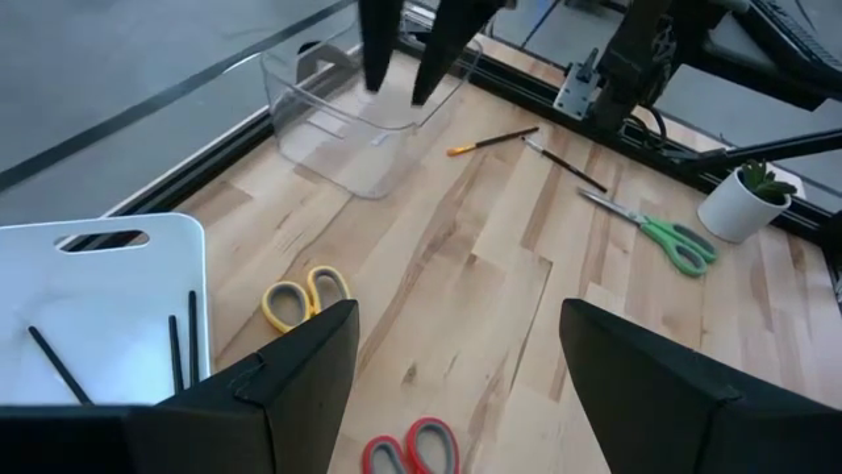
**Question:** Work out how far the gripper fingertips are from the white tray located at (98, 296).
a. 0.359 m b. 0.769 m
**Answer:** a. 0.359 m

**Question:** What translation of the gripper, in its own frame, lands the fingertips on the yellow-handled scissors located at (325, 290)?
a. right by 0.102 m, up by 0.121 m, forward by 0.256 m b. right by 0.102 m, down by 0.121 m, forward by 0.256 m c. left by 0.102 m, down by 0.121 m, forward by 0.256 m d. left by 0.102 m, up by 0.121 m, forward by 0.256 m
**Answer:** c. left by 0.102 m, down by 0.121 m, forward by 0.256 m

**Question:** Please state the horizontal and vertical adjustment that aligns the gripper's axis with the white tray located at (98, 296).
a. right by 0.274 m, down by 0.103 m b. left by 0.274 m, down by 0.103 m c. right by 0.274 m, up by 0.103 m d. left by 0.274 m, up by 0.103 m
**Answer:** b. left by 0.274 m, down by 0.103 m

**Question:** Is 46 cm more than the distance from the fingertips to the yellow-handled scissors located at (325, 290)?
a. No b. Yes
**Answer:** b. Yes

